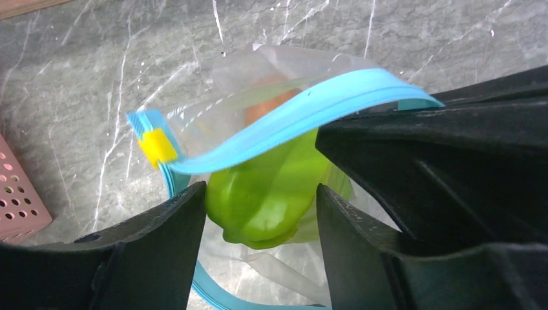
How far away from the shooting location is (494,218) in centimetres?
6.4

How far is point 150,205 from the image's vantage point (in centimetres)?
32.8

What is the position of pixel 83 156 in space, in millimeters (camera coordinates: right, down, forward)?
(-227, 0, 330)

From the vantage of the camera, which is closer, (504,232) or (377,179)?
(504,232)

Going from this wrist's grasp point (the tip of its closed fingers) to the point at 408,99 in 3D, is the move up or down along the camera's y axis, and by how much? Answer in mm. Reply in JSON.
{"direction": "up", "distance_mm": 34}

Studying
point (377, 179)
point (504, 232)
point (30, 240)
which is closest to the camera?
point (504, 232)

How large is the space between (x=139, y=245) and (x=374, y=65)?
342mm

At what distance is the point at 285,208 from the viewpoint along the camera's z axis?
136 mm

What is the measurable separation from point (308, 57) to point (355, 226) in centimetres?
29.4

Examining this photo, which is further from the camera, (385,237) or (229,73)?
(229,73)

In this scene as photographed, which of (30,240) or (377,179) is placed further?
(30,240)

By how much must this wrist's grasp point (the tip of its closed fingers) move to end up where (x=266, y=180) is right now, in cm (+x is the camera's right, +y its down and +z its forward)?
(0.3, -0.6, -1.7)

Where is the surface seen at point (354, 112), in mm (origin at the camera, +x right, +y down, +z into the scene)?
(26, -14, 88)

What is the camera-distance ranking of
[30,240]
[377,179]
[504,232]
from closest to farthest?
[504,232] < [377,179] < [30,240]

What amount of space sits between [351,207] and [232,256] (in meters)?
0.253

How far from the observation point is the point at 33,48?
0.338 metres

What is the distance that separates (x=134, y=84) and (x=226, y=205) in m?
0.279

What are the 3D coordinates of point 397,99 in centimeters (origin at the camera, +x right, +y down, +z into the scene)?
(3.6, -1.7, 8.0)

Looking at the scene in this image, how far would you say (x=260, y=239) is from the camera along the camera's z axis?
5.36 inches

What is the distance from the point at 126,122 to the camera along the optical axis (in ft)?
1.096

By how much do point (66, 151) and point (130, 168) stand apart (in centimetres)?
8.1

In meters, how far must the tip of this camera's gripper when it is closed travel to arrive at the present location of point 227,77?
0.228

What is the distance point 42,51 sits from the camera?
338 millimetres

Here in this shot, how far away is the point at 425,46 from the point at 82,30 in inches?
16.82

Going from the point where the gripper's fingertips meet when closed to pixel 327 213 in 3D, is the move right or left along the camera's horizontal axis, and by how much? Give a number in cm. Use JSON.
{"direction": "right", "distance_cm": 2.9}

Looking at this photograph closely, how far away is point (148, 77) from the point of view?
0.338 metres

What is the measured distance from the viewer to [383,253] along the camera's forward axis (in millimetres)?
62
